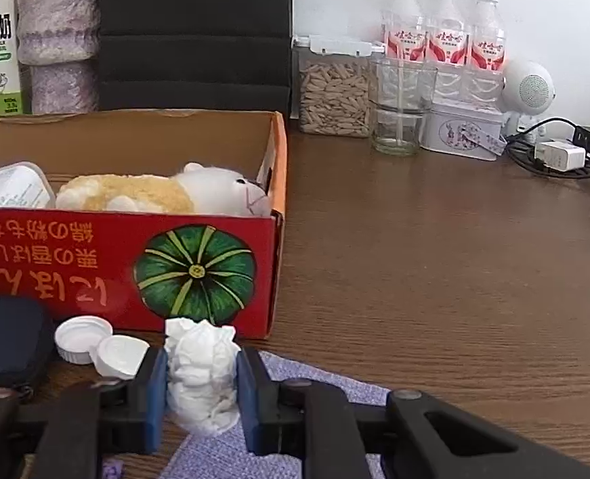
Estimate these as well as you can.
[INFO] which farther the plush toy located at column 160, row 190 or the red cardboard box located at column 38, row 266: plush toy
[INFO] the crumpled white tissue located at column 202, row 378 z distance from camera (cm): 12.7
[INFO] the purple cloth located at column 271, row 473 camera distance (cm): 18.0
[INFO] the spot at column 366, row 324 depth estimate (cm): 28.3
